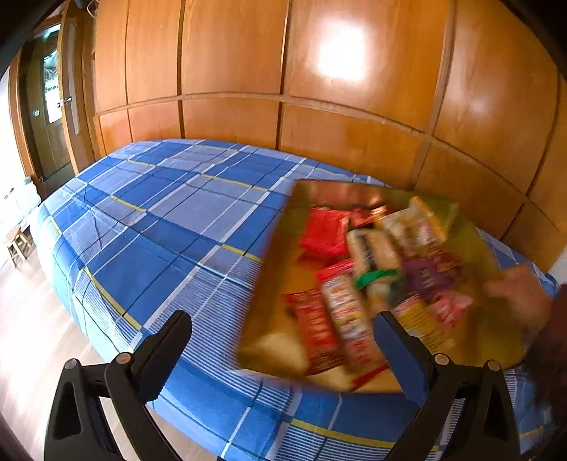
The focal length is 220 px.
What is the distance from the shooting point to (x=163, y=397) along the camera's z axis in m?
0.147

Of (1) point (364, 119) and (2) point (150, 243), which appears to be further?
(1) point (364, 119)

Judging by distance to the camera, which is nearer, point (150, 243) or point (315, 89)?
point (150, 243)

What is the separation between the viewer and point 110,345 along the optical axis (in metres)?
0.181

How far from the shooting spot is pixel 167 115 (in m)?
0.614

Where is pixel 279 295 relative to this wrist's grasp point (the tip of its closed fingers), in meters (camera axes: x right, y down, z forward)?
(-0.002, 0.019, 0.109)

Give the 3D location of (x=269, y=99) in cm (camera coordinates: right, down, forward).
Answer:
(-3.4, -39.6, 48.6)

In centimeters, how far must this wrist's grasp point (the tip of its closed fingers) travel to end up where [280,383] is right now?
9.9

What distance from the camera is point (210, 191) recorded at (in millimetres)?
389

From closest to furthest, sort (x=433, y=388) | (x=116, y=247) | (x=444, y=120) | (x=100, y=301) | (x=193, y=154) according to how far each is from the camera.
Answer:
(x=433, y=388), (x=100, y=301), (x=116, y=247), (x=444, y=120), (x=193, y=154)

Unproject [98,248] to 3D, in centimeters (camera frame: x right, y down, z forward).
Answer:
(-29.7, 0.1, 26.0)

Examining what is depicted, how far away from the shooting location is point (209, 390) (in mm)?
159

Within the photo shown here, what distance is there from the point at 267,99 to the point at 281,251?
45.5 centimetres

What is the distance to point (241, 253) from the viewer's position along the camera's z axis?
28.3 centimetres

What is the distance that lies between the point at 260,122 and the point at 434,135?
0.465 metres

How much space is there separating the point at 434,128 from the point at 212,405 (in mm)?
640

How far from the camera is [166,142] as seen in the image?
61.7cm

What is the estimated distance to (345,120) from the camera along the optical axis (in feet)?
1.490

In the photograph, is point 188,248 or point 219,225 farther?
point 219,225

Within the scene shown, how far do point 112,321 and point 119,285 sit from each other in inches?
2.06

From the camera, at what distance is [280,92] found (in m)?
0.463

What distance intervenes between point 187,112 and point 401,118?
25.71 inches

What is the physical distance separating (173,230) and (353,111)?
18.68 inches

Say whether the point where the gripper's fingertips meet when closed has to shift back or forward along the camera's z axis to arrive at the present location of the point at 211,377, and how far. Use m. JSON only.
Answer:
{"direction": "forward", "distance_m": 0.038}

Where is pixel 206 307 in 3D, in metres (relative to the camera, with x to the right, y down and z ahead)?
(-0.082, 0.066, 0.220)

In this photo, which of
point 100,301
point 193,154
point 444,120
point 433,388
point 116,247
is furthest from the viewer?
point 193,154

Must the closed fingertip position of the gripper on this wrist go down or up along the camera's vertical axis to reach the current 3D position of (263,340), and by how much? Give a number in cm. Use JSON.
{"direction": "down", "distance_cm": 5.6}
